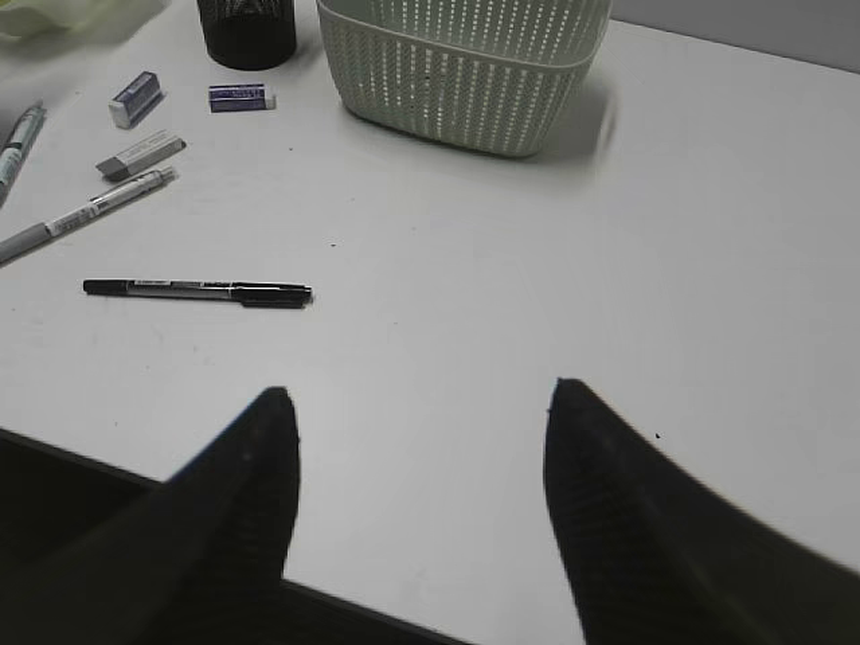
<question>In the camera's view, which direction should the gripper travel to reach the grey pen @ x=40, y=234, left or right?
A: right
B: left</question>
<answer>B</answer>
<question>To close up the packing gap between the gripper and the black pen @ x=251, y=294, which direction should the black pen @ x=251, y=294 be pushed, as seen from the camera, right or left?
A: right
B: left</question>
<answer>A</answer>
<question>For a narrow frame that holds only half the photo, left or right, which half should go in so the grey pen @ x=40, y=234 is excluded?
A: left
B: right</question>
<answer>B</answer>
